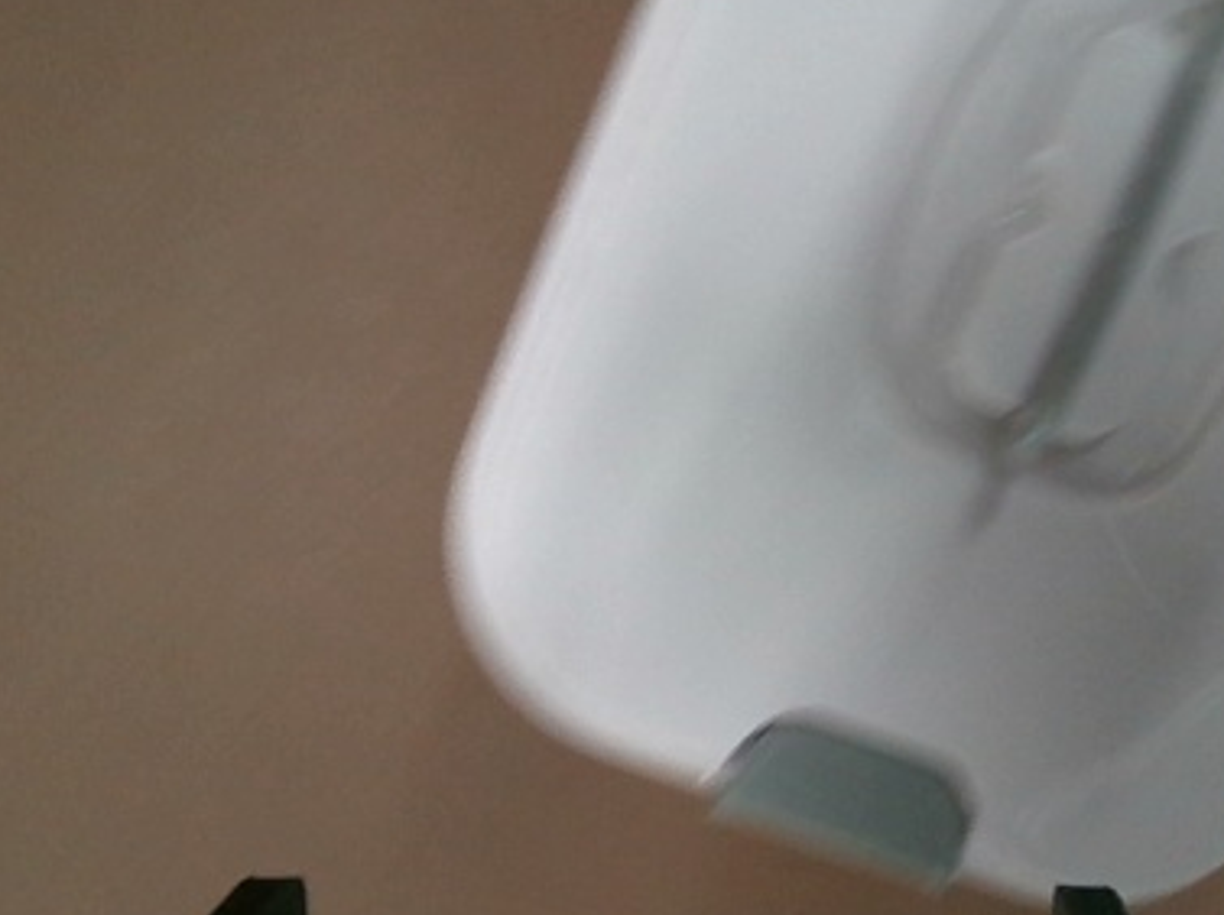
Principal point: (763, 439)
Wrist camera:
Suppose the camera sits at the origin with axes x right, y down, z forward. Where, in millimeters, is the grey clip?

(18, 88, 305)

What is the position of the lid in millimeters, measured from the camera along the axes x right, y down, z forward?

(79, -43, 314)

